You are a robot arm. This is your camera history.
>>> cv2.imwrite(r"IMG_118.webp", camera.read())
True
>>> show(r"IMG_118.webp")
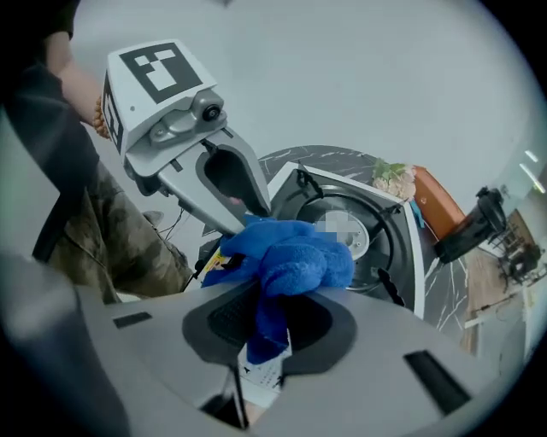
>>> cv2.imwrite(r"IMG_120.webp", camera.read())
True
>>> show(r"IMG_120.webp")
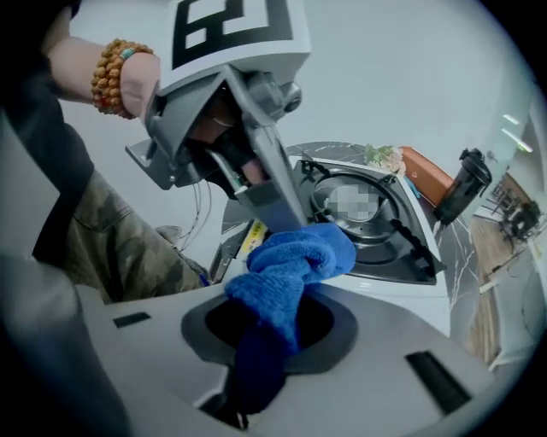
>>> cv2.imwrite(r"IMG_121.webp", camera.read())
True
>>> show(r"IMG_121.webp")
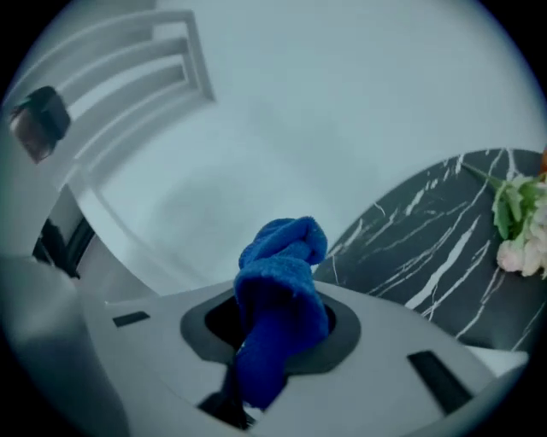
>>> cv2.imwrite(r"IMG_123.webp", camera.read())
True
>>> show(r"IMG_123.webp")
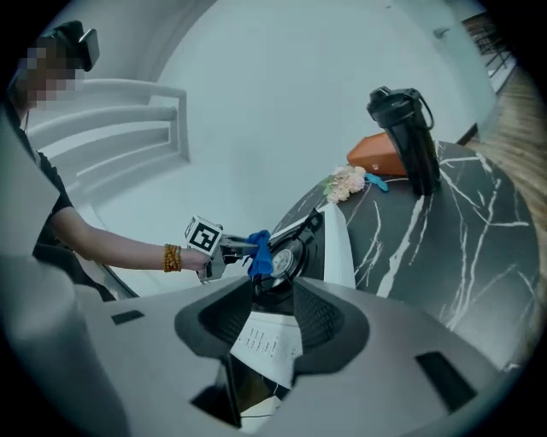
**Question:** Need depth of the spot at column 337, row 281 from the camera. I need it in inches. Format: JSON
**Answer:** {"result_in": 5.9}

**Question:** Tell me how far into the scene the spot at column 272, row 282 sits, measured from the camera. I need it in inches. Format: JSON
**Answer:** {"result_in": 9.6}

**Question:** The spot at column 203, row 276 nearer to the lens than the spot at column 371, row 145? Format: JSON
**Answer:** {"result": true}

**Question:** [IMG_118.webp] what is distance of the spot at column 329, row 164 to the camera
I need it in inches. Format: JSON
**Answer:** {"result_in": 16.0}

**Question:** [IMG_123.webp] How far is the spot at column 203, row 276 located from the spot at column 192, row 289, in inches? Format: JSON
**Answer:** {"result_in": 10.2}

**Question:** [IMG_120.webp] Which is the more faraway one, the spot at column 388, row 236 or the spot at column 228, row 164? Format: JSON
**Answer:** {"result": "spot at column 388, row 236"}

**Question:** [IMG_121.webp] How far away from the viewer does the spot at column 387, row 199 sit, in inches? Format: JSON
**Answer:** {"result_in": 11.5}

